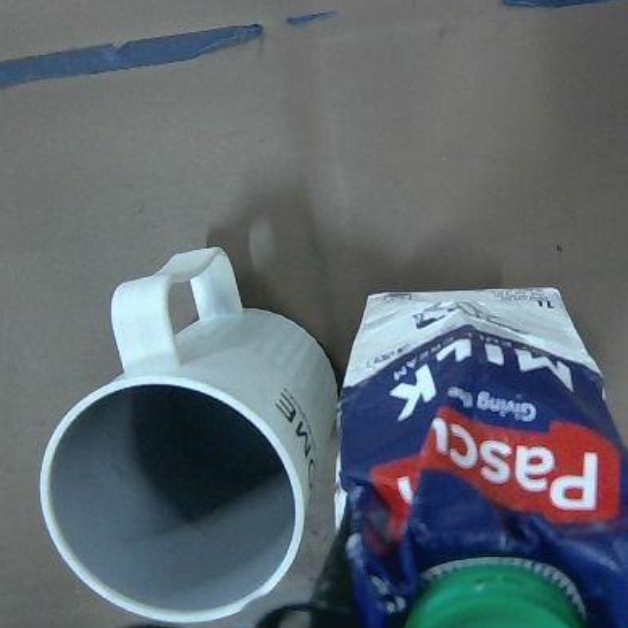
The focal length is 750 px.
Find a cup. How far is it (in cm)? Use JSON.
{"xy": [176, 478], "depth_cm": 30.2}
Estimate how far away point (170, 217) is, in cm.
31.0
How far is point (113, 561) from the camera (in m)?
0.247
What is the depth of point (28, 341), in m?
0.323
